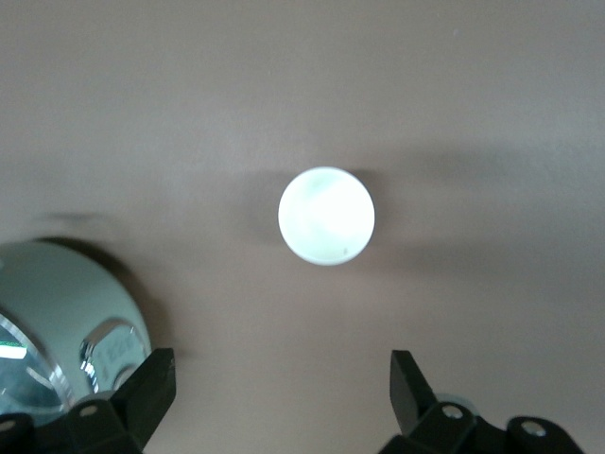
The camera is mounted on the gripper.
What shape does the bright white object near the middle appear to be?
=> It appears round.
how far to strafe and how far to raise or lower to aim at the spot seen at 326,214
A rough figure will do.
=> Right 30 mm / up 62 mm.
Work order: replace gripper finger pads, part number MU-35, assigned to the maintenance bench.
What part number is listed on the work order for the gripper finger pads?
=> The part number listed is MU-35.
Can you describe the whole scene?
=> A bright white, round object sits near the middle of a plain grey-beige surface. A pale, rounded object with shiny and clear-looking parts is partly in view at the lower left. Two black gripper fingers reach in from the bottom edge.
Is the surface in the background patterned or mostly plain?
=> Mostly plain, with soft shadows
